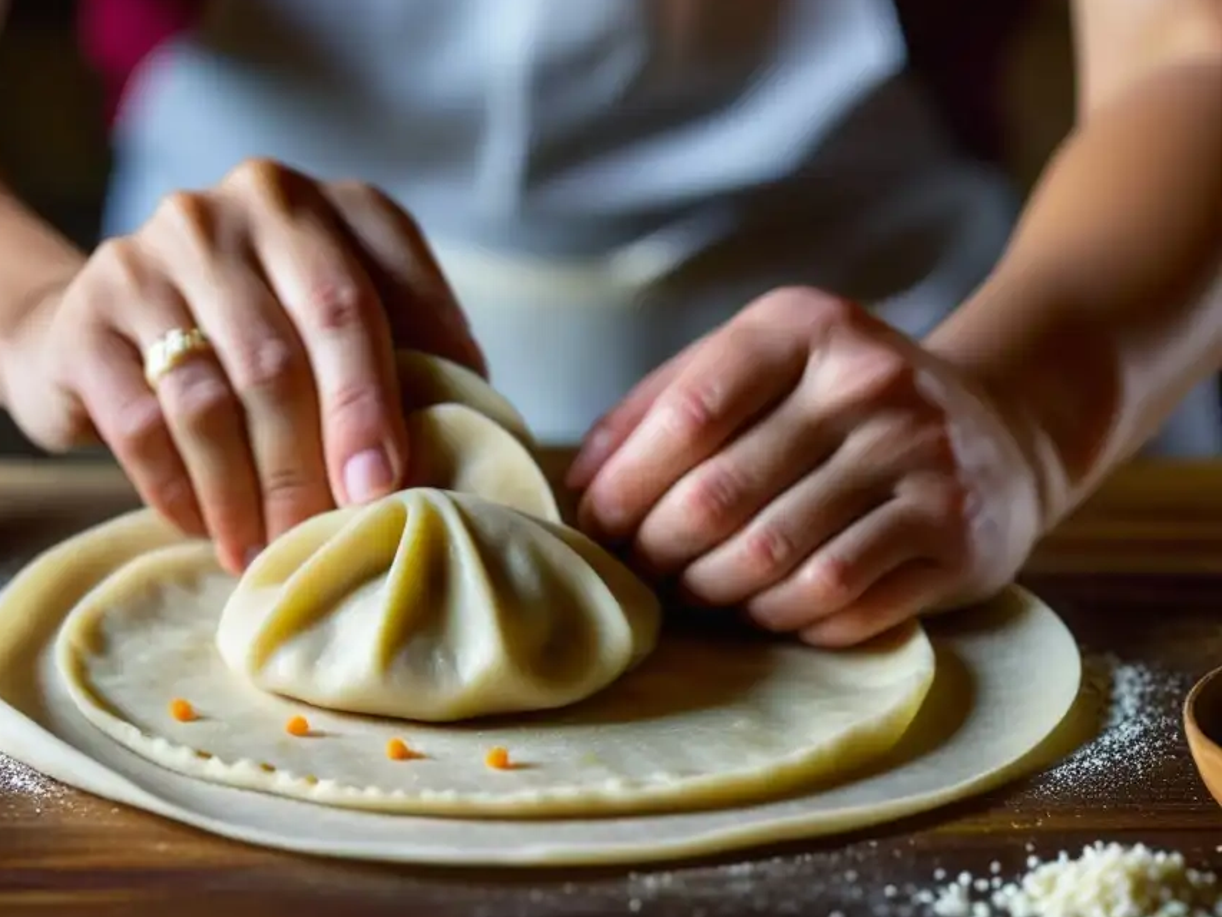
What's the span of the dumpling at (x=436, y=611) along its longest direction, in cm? 11.1 cm
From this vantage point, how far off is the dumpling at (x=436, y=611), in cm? 63.7 cm
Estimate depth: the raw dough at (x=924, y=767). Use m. 0.602 m
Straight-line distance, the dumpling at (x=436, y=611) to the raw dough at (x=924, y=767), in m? 0.128 m
